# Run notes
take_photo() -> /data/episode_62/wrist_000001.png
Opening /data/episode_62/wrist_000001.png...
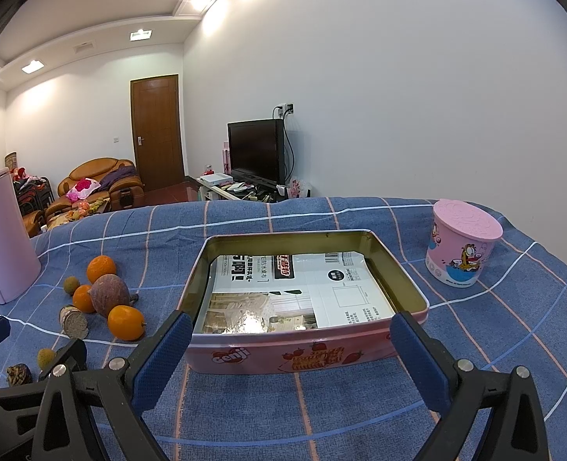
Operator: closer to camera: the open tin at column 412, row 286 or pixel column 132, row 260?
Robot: the open tin at column 412, row 286
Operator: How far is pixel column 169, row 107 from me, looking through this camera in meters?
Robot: 3.555 m
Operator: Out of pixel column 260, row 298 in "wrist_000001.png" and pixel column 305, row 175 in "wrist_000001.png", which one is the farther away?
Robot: pixel column 305, row 175 in "wrist_000001.png"
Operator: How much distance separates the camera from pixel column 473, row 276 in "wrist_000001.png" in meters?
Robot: 0.228 m
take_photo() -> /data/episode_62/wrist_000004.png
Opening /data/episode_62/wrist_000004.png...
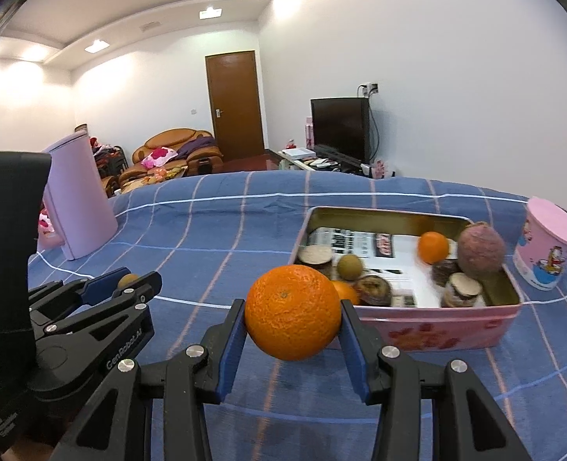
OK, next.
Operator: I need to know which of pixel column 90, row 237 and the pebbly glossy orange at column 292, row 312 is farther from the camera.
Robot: pixel column 90, row 237
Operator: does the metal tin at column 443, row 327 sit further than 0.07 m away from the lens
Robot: yes
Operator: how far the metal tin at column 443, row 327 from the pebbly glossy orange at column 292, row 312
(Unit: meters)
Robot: 0.121 m
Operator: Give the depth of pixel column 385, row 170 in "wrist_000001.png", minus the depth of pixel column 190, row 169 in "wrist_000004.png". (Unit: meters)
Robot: -1.952 m
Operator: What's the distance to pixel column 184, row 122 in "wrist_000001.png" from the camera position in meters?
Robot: 3.765 m
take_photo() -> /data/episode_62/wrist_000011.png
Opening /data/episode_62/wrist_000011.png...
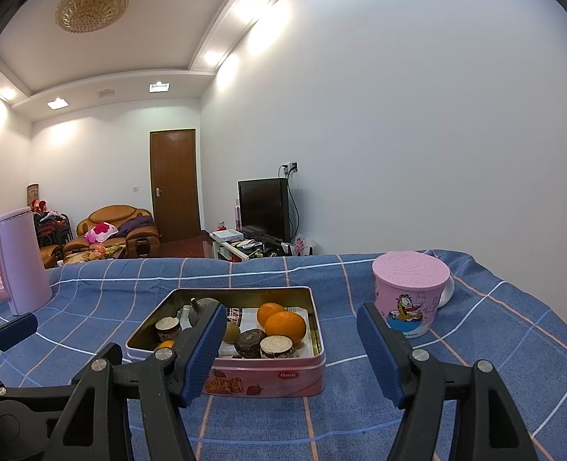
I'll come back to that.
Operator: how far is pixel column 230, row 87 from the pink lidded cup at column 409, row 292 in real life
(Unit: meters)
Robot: 3.216 m
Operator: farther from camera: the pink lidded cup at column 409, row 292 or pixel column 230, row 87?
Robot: pixel column 230, row 87
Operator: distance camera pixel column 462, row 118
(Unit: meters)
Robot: 0.670 m
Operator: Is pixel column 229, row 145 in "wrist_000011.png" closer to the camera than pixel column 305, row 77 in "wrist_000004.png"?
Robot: no
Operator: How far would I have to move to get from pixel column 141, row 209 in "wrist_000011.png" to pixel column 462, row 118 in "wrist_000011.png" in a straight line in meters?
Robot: 4.478 m
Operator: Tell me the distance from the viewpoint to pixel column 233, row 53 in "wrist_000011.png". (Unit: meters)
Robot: 2.526 m
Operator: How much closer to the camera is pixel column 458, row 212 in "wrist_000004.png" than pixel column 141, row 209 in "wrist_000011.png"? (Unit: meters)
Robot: 3.499 m
